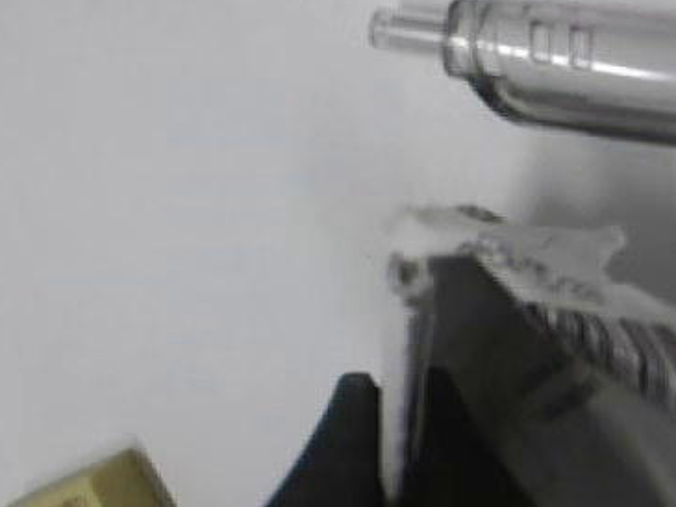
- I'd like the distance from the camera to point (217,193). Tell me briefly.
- Point (217,193) lies at roughly 0.146 meters from the camera.
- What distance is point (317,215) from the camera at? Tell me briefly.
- From the lens, point (317,215) is about 0.139 meters away.
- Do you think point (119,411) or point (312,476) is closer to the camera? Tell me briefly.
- Between point (119,411) and point (312,476), the one more in the foreground is point (312,476).
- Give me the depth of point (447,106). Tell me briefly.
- Seen from the camera, point (447,106) lies at a depth of 0.126 meters.
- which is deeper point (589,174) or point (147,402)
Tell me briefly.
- Out of point (589,174) and point (147,402), the one further from the camera is point (147,402).
